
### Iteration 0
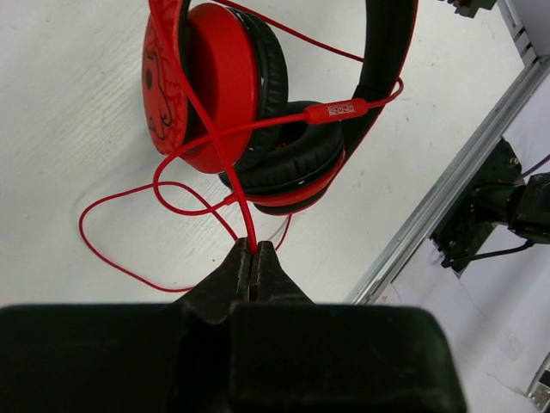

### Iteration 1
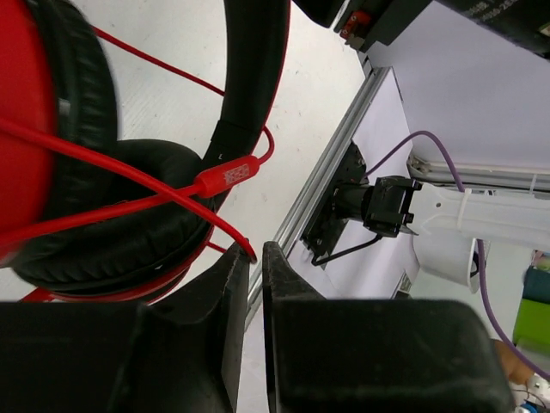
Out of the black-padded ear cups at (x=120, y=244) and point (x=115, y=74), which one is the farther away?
point (x=115, y=74)
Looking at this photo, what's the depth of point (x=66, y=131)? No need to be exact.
9 centimeters
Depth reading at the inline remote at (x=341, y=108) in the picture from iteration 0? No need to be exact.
18 centimeters
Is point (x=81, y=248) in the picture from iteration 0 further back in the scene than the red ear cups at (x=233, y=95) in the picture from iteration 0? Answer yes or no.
yes
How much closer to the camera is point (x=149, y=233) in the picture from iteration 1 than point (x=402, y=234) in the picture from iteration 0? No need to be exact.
36 centimeters
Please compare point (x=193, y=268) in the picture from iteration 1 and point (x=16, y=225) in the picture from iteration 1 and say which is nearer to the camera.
point (x=16, y=225) in the picture from iteration 1
